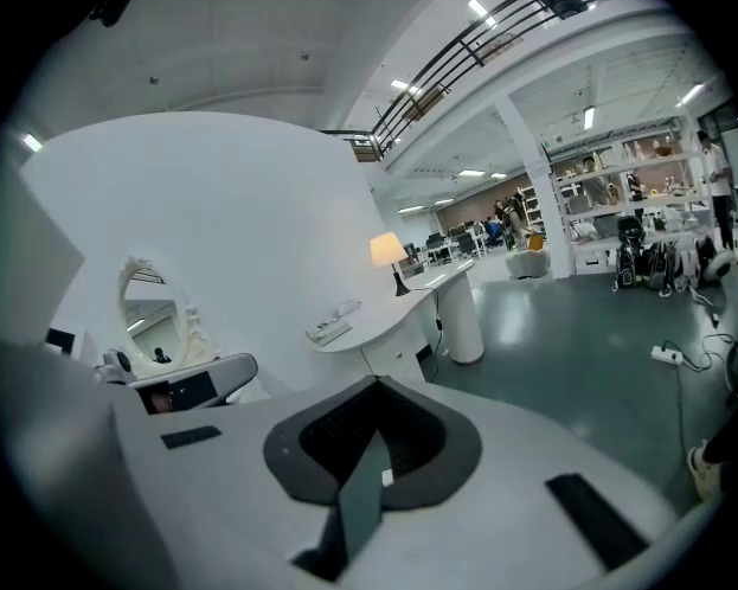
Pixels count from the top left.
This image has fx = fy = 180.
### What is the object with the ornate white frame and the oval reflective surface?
It is a mirror.

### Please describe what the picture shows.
The picture is a wide-angle view from a robot or gripper camera of a large indoor workspace with a curved white wall, a white desk, shelving, and several people in the background.

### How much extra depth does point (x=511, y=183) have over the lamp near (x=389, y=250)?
3.12 m.

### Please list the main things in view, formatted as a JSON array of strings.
["gripper", "oval mirror", "table lamp", "white desk", "curved white wall", "shelves", "power strip", "cables", "railing", "ceiling lights", "chairs", "people"]

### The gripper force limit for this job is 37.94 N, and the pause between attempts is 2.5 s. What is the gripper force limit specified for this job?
37.94 N

